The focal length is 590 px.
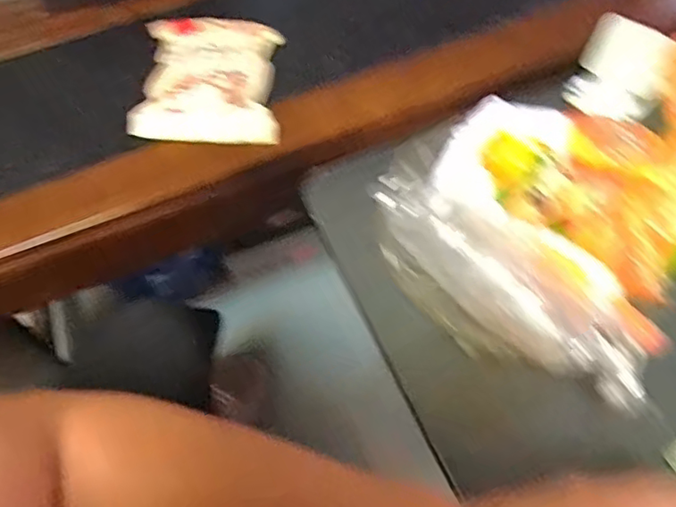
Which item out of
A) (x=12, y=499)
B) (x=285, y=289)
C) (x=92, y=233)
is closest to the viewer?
(x=12, y=499)

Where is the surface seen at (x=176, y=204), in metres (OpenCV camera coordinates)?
(-0.176, -0.054, 0.621)

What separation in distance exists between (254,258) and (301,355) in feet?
0.651

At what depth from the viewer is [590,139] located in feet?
1.652

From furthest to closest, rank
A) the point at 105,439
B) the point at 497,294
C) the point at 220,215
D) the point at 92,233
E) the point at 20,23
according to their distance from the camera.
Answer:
1. the point at 20,23
2. the point at 220,215
3. the point at 92,233
4. the point at 497,294
5. the point at 105,439

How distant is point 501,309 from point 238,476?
0.721ft

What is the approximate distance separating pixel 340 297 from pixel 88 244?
21.96 inches

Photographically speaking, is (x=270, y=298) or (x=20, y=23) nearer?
(x=20, y=23)

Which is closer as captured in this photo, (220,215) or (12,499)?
(12,499)

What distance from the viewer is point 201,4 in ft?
2.539

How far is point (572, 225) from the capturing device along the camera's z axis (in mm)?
503

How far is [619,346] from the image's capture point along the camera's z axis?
0.437 metres

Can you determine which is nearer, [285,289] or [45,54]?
[45,54]

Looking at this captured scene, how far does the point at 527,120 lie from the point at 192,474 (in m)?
0.393

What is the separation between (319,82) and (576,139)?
0.303m

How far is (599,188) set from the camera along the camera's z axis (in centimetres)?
49.3

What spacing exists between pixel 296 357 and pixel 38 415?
0.813 meters

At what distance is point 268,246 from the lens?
1077 mm

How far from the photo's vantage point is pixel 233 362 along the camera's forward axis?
1123 mm

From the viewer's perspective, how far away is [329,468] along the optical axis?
0.358 m

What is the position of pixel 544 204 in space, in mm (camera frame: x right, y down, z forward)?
(174, -44, 516)

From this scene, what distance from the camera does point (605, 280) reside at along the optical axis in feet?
1.484

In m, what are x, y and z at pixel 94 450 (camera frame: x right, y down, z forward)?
(-0.133, 0.106, 0.321)
